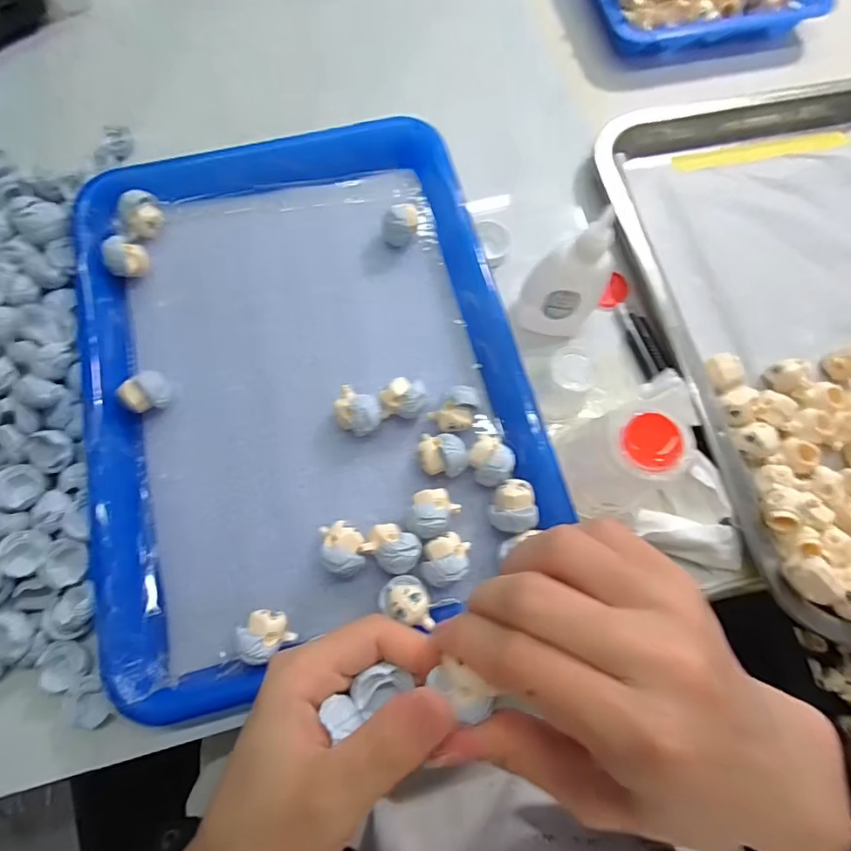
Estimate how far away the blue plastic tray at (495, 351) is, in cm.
29.3
